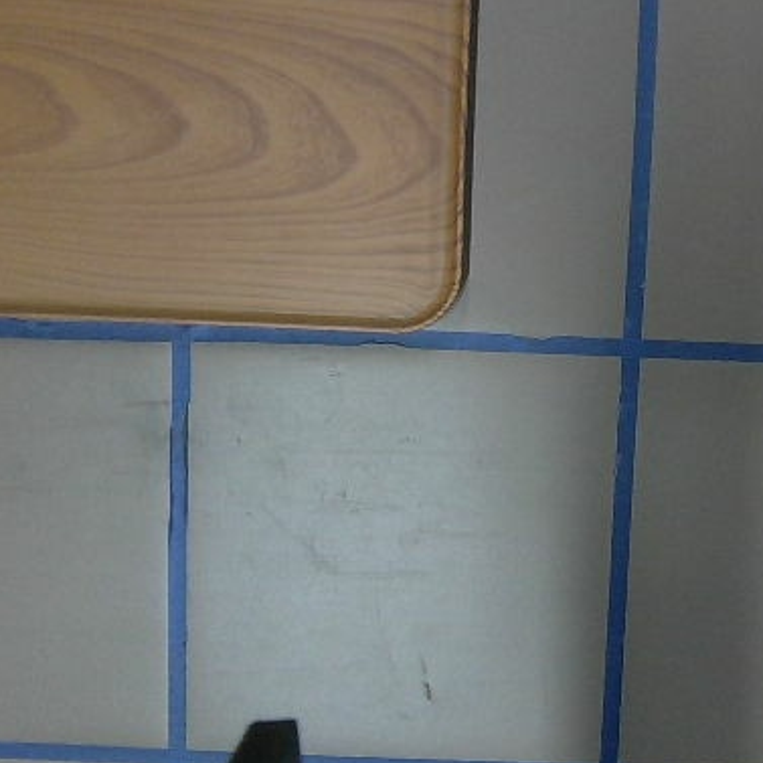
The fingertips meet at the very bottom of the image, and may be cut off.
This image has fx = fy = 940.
remaining end effector advance to the tray at 148,116? Answer in a sentence. -> The axial distance from the jaws to the tray at 148,116 is 34.8 cm.
Sideways and up-down adjustment to point the claw at the tray at 148,116? Answer in a sentence. -> Getting the TCP in line with the tray at 148,116 takes 20.2 cm left and 16.8 cm up.
